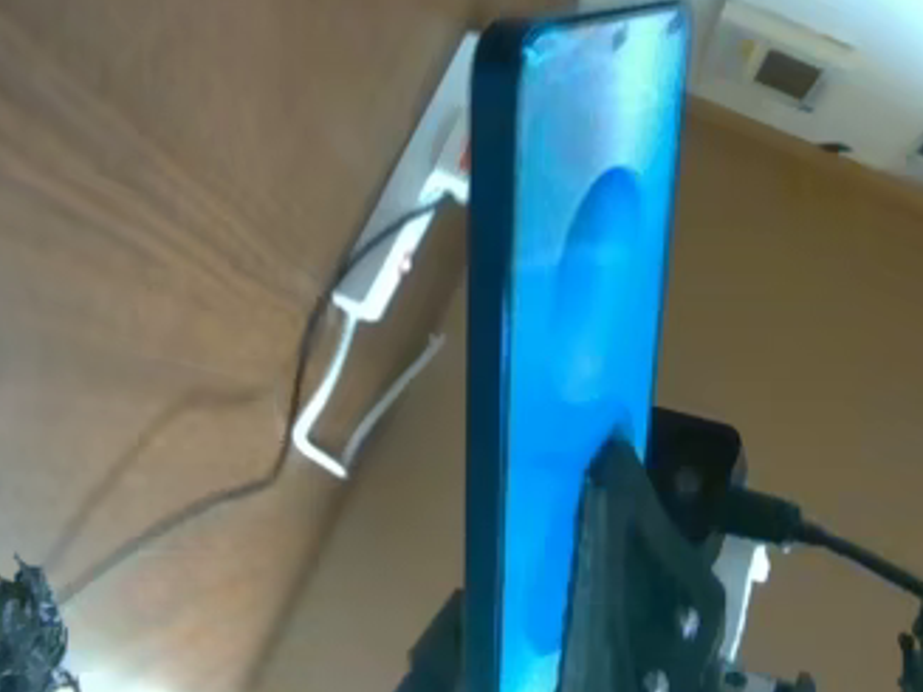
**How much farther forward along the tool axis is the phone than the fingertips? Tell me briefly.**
About 7.3 centimeters.

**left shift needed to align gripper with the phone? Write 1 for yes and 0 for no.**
0

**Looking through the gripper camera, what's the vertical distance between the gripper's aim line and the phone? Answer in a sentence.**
Jog 4.4 centimeters up.

